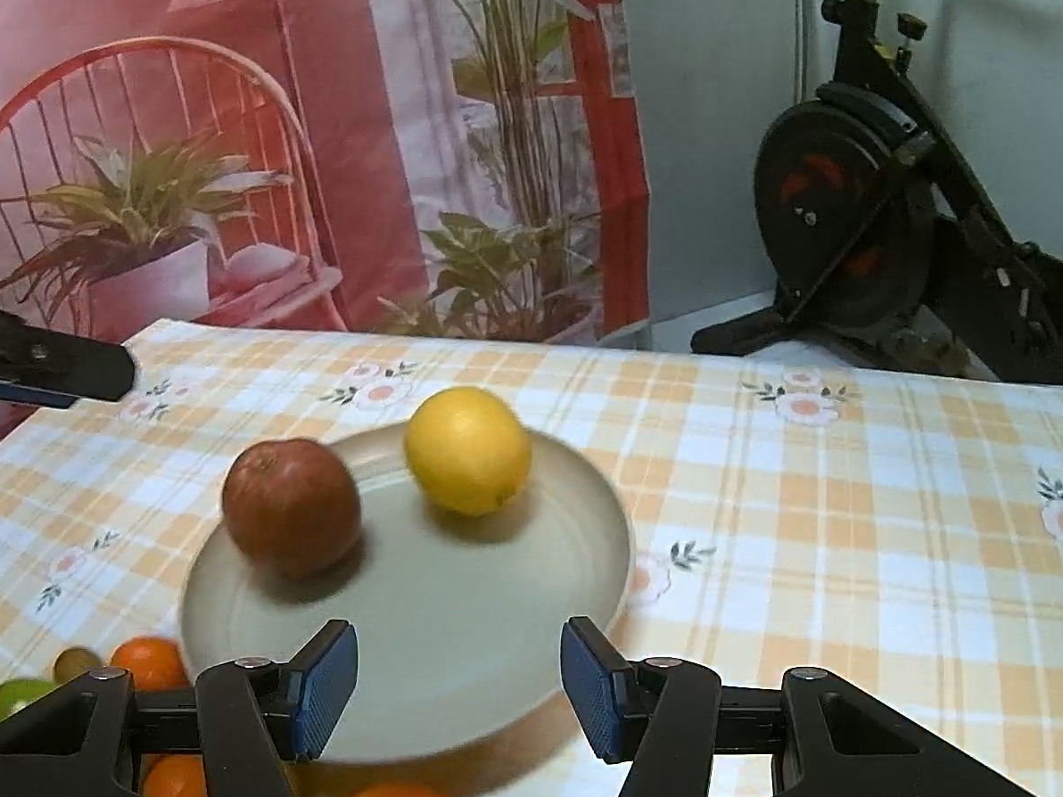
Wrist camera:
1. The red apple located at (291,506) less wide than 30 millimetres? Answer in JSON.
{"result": false}
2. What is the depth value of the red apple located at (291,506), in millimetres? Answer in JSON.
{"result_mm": 274}
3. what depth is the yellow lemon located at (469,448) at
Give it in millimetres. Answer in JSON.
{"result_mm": 292}
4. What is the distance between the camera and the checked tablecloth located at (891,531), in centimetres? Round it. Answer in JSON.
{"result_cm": 26}
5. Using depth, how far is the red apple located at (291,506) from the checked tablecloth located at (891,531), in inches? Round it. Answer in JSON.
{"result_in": 11}
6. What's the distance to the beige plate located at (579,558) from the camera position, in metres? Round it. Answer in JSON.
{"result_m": 0.28}
